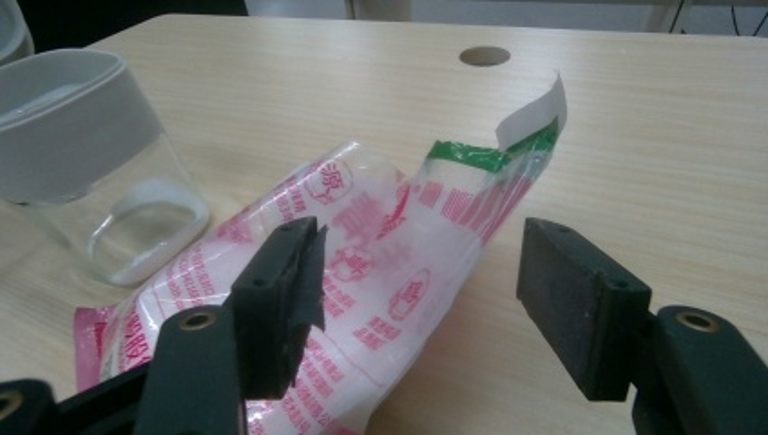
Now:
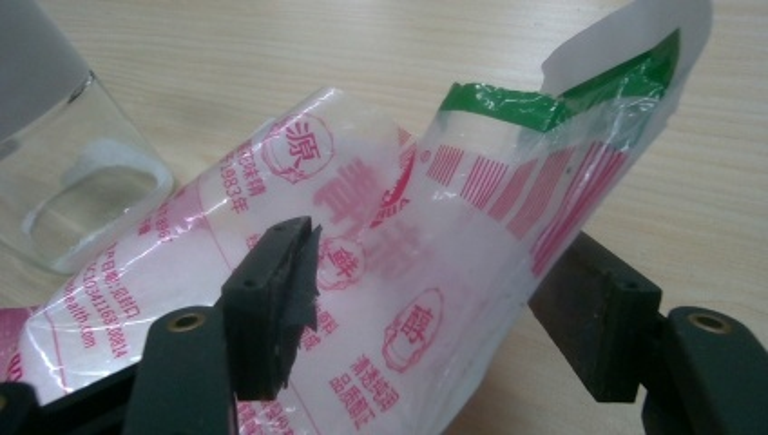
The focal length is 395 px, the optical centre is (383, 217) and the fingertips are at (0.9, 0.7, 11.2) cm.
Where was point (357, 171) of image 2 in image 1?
[365, 202]
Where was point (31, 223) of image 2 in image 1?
[93, 245]
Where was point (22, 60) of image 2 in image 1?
[124, 120]
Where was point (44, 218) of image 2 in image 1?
[100, 242]
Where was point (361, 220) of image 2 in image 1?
[368, 236]
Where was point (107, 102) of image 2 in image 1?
[170, 151]
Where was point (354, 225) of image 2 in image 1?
[363, 240]
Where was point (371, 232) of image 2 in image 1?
[377, 243]
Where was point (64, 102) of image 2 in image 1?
[143, 150]
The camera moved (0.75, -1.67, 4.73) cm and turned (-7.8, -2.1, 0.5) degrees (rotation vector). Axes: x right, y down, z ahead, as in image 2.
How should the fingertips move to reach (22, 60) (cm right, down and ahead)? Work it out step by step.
Same point in image 1: (124, 120)
Lens distortion: small
Without the rotation = (124, 120) rotated by (7.8, 2.1, -0.5) degrees = (133, 66)
Parallax in x = 133 − 22 = 111 px
Pixels from centre = 133 − 383 = -250 px
Depth = (focal length × move right − pixels from centre × move ahead) / parallax = (395 × 0.75 − (-250) × 4.73) / 111 = (296.25 − (-1182.5)) / 111 = 1478.75 / 111 = 13.3 cm
Right of the camera = (x − centre x) × depth / focal length = (22 − 383) × 13.3 / 395 = -12.2 cm
Down from the camera = (y − centre y) × depth / focal length = (60 − 217) × 13.3 / 395 = -5.3 cm
From the fingertips = (right, down, depth) − fingertips = (-12.2, -5.3, 13.3) − (0.9, 0.7, 11.2) = (-13.1, -6.0, 2.1) cm
Between the fingers? no
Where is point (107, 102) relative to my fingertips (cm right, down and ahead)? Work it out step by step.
Same point in image 1: (170, 151)
Lens distortion: small
Without the rotation = (170, 151) rotated by (7.8, 2.1, -0.5) degrees = (181, 98)
Parallax in x = 181 − 107 = 74 px
Pixels from centre = 181 − 383 = -202 px
Depth = (focal length × move right − pixels from centre × move ahead) / parallax = (395 × 0.75 − (-202) × 4.73) / 74 = (296.25 − (-955.46)) / 74 = 1251.71 / 74 = 16.9 cm
Right of the camera = (x − centre x) × depth / focal length = (107 − 383) × 16.9 / 395 = -11.8 cm
Down from the camera = (y − centre y) × depth / focal length = (102 − 217) × 16.9 / 395 = -4.9 cm
From the fingertips = (right, down, depth) − fingertips = (-11.8, -4.9, 16.9) − (0.9, 0.7, 11.2) = (-12.7, -5.6, 5.7) cm
Between the fingers? no
